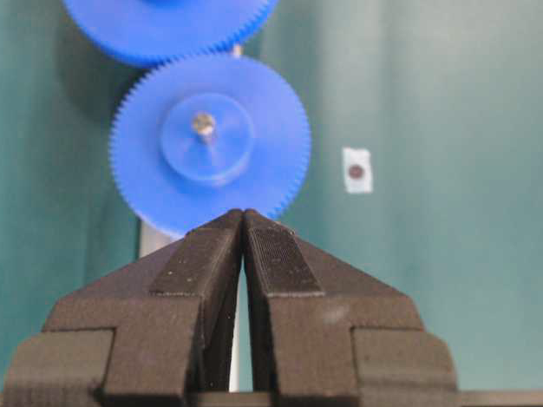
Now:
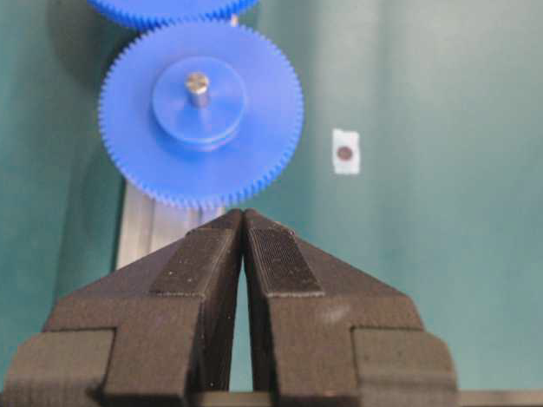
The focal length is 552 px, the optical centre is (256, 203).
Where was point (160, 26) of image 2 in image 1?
[165, 64]
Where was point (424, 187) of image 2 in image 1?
[438, 202]
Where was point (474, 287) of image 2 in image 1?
[495, 300]
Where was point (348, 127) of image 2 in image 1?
[357, 145]
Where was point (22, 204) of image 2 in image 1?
[44, 246]
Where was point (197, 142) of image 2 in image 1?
[205, 180]
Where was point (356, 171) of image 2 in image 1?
[369, 188]
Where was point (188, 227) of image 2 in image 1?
hidden
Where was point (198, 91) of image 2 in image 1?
[204, 131]
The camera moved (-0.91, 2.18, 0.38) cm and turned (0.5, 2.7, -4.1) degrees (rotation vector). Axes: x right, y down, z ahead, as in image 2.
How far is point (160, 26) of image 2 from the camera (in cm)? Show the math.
Same point in image 1: (165, 64)
Lens distortion: small
Corrected for the turn = (165, 64) rotated by (-0.5, -2.7, 4.1) degrees = (148, 61)
Parallax in y = 61 − 26 = 35 px
Pixels from centre = 61 − 203 = -142 px
Depth = (focal length × move down − pixels from centre × move ahead) / parallax = (552 × 2.18 − (-142) × 0.38) / 35 = (1203.36 − (-53.96)) / 35 = 1257.32 / 35 = 35.9 cm
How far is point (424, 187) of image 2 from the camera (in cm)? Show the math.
Same point in image 1: (438, 202)
Lens distortion: small
Corrected for the turn = (438, 202) rotated by (-0.5, -2.7, 4.1) degrees = (409, 219)
Parallax in y = 219 − 187 = 32 px
Pixels from centre = 219 − 203 = 16 px
Depth = (focal length × move down − pixels from centre × move ahead) / parallax = (552 × 2.18 − 16 × 0.38) / 32 = (1203.36 − 6.08) / 32 = 1197.28 / 32 = 37.4 cm
